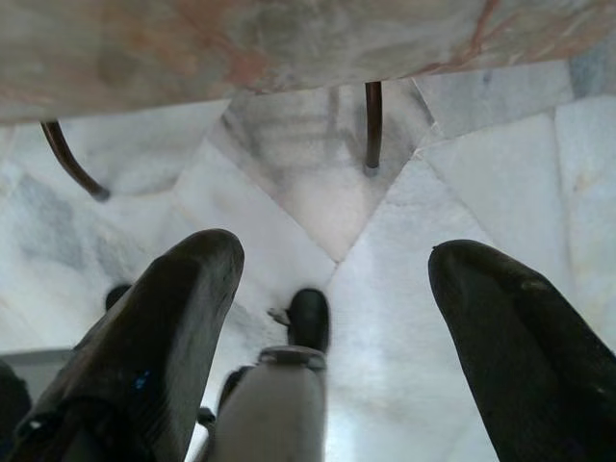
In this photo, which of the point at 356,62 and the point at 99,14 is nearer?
the point at 99,14

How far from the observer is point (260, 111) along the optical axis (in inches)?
25.64

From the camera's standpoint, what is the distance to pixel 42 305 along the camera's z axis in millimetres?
670

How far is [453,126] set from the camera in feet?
2.09

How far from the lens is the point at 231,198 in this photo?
0.65 metres

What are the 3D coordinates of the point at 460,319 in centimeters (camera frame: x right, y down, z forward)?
(3.4, 2.1, 8.6)

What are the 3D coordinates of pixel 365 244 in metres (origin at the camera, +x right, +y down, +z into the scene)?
(0.096, 0.033, 0.639)

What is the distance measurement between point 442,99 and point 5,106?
1.928 ft

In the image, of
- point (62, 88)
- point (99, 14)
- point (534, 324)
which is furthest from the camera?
point (62, 88)

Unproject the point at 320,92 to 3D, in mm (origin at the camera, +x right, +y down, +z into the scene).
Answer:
(24, -221, 645)

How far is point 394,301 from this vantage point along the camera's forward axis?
635 millimetres

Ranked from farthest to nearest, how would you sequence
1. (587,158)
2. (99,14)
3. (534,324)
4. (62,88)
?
(587,158) > (62,88) > (99,14) > (534,324)

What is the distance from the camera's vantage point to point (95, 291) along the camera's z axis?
0.66 meters

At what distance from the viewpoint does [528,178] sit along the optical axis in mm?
629

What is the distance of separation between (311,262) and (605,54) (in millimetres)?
587

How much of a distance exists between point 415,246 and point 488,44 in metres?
0.34

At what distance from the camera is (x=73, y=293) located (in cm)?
66.6

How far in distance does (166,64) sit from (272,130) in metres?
0.32

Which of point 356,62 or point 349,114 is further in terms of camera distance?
point 349,114

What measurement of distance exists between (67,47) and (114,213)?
412 mm

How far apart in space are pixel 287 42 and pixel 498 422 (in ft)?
1.04

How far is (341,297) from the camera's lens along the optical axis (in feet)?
2.10
